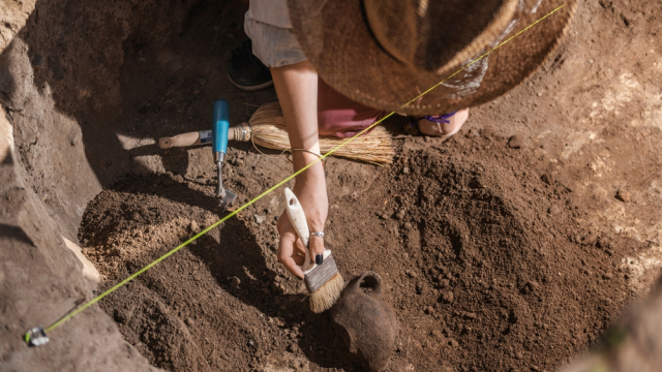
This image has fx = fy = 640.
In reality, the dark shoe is 92 mm wide.
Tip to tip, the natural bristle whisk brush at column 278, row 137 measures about 436 mm.
